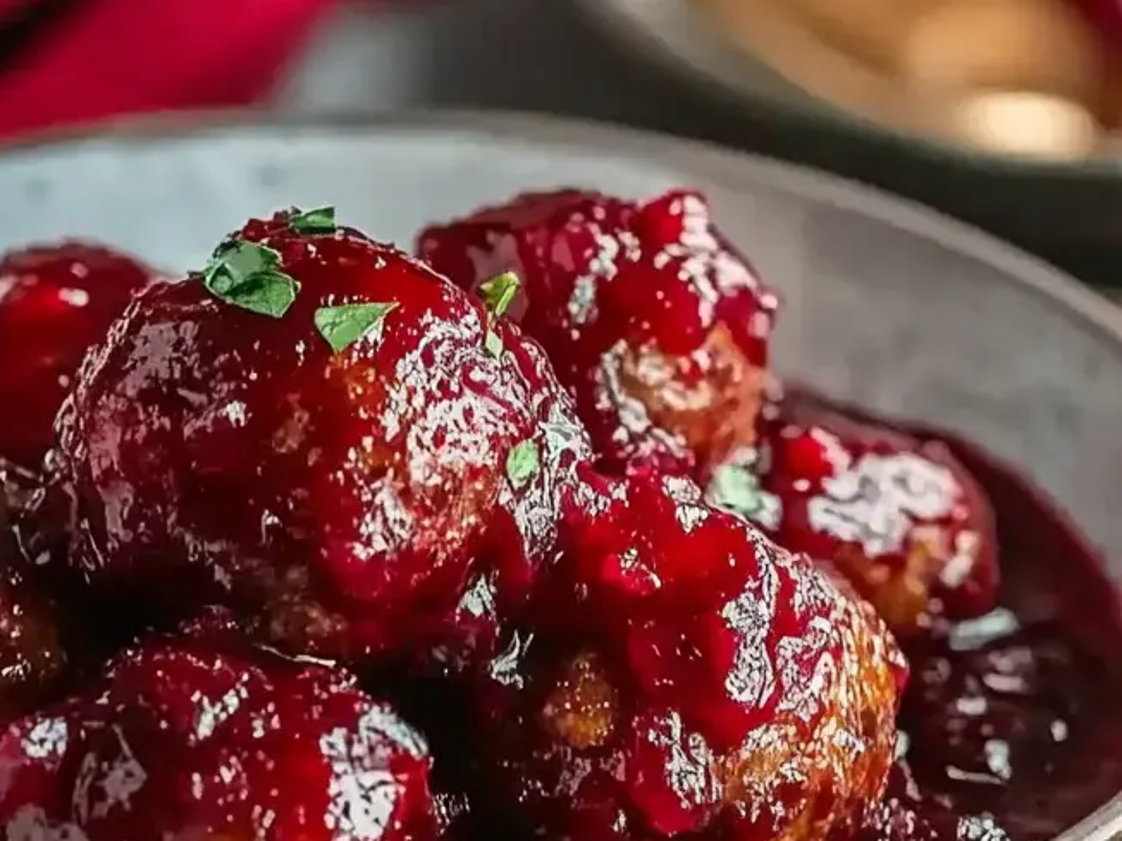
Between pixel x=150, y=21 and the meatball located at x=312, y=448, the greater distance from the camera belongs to pixel x=150, y=21.
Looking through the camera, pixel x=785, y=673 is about 356 mm away.
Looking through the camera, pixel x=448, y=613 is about 355 mm away.
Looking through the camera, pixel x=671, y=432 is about 379 mm away.
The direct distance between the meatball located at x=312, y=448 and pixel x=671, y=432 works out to 42 mm.
